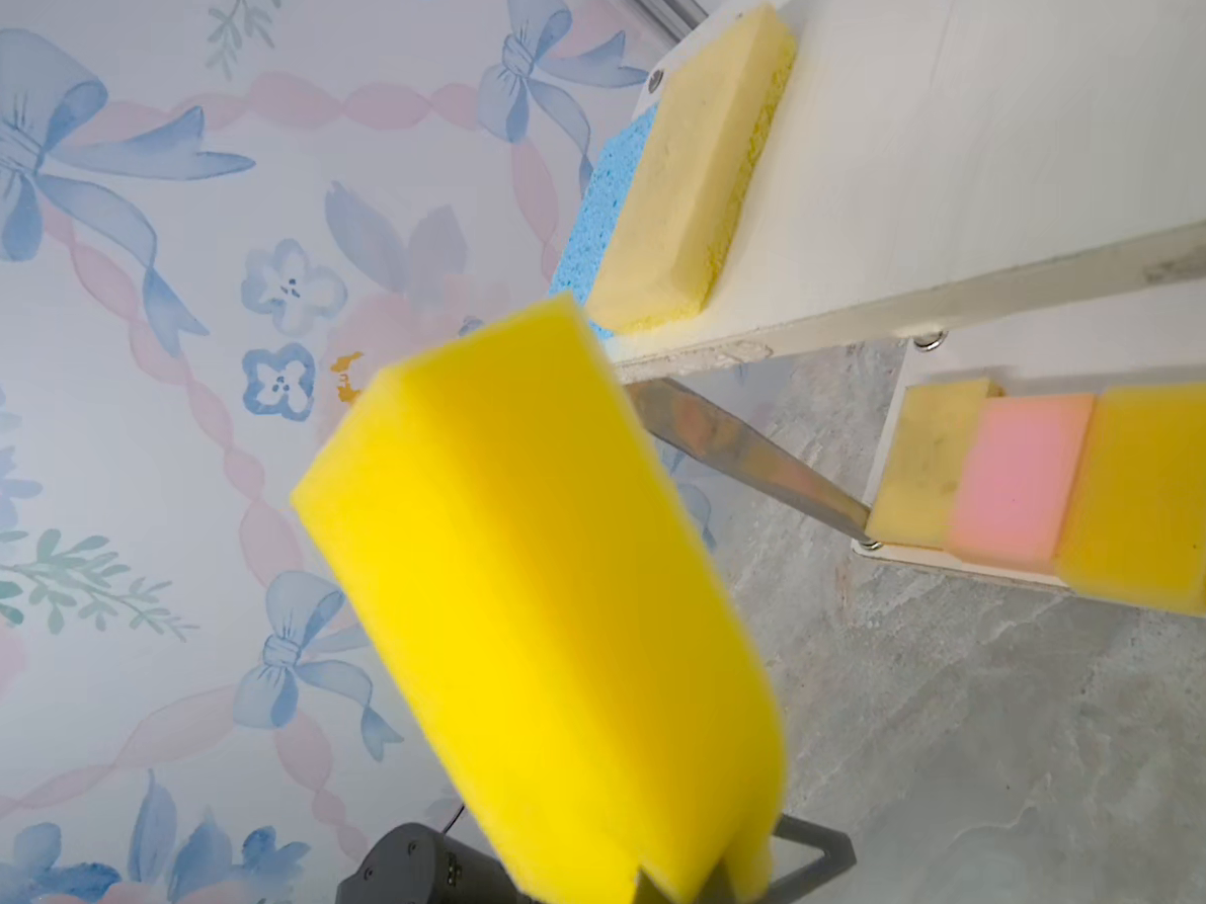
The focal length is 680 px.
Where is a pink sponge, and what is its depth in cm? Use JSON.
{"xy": [1015, 486], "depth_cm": 41.3}
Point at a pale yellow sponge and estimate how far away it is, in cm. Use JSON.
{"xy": [664, 258], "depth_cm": 25.2}
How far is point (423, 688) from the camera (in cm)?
9.8
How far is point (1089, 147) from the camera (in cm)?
14.7
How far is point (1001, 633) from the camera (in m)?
0.487
